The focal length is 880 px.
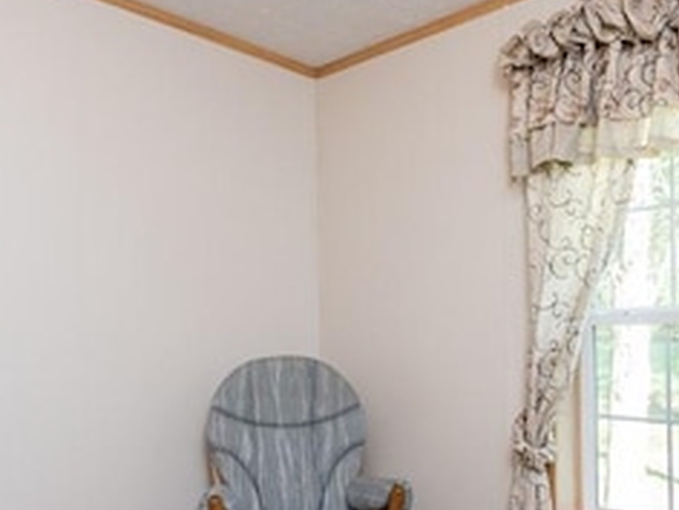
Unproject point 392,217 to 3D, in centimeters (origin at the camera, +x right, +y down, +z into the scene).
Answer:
(21, -13, 350)

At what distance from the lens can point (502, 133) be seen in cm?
307

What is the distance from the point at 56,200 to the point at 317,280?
1203 millimetres

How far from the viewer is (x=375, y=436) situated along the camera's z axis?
3.51 meters

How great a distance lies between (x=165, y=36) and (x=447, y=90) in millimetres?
1111

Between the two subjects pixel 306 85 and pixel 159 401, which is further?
pixel 306 85

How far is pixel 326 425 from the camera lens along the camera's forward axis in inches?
128

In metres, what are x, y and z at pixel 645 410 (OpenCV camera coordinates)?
(0.95, 0.49, 2.71)

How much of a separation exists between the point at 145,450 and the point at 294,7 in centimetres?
172

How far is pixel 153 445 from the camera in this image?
10.8ft

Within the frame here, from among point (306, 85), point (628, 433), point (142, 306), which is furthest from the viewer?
point (306, 85)

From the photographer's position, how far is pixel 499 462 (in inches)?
118

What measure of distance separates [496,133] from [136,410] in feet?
5.38

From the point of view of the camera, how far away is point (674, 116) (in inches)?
99.3

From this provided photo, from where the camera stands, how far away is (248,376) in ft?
10.7

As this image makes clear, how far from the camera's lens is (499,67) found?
3082 millimetres

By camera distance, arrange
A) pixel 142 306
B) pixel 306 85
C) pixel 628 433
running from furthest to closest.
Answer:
pixel 306 85 → pixel 142 306 → pixel 628 433

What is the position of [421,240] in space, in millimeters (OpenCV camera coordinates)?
(307, -43, 3354)

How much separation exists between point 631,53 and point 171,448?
2110mm

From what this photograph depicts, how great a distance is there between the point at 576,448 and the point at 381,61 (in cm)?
169

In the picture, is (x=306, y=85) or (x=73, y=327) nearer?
(x=73, y=327)

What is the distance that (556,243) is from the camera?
2.78m
